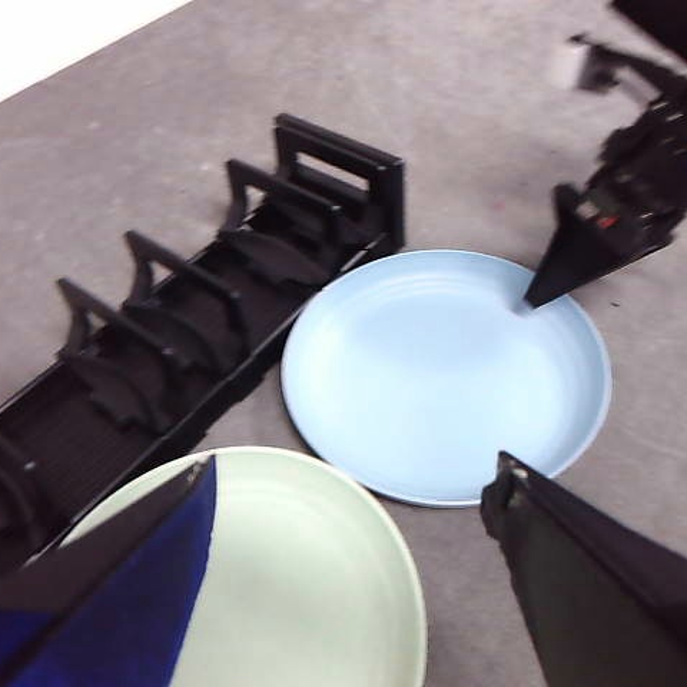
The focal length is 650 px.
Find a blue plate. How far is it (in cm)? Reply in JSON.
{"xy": [420, 371], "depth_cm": 43.2}
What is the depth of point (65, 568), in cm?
8.7
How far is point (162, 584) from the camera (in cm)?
10.2
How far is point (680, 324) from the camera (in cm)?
44.1
